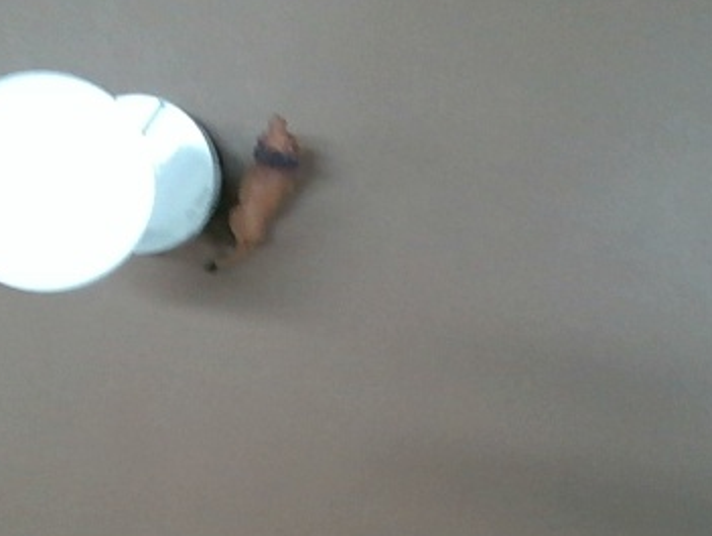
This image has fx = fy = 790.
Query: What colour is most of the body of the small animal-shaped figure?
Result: Orange-brown
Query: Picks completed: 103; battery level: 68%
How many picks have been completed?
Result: 103 picks
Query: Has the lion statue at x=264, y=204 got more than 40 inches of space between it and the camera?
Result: No.
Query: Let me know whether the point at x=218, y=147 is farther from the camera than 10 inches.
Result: Yes.
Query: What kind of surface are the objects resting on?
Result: A plain greyish-brown surface
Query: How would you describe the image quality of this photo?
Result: The photo is blurry and grainy, with the round white object overexposed.
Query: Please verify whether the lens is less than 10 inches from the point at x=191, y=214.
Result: No.
